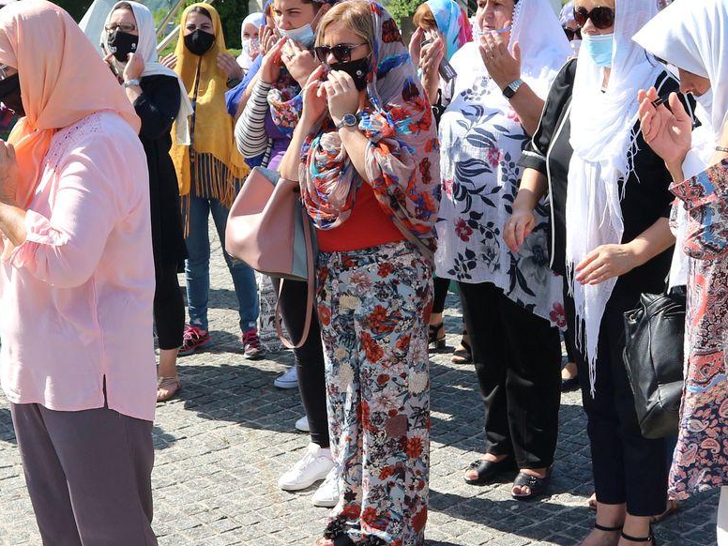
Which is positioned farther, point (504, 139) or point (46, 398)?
point (504, 139)

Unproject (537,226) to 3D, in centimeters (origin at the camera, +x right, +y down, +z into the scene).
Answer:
(69, -19, 448)

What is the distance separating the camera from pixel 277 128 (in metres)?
4.56

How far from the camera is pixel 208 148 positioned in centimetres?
695

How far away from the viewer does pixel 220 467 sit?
5344mm

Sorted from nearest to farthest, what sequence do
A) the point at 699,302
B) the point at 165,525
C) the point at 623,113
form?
1. the point at 699,302
2. the point at 623,113
3. the point at 165,525

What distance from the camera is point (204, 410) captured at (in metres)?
6.21

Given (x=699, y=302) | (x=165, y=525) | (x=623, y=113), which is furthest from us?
(x=165, y=525)

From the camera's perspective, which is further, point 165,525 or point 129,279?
point 165,525

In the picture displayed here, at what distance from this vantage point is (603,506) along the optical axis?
4233 millimetres

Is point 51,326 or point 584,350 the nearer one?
point 51,326

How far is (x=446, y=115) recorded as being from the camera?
4.91 meters

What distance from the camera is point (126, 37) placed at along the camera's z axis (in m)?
6.26

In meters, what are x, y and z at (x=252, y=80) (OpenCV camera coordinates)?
(-0.50, -0.86, 4.90)

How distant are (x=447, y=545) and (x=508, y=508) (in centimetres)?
47

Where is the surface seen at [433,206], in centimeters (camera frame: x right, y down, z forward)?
(25, -24, 406)

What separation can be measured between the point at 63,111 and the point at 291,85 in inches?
64.4

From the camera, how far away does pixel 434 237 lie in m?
4.12

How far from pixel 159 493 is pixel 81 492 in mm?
2017

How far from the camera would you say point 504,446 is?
16.8 ft

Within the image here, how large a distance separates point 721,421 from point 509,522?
1806 mm

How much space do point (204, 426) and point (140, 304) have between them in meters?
2.95

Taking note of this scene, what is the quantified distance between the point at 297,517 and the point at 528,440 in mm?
1057
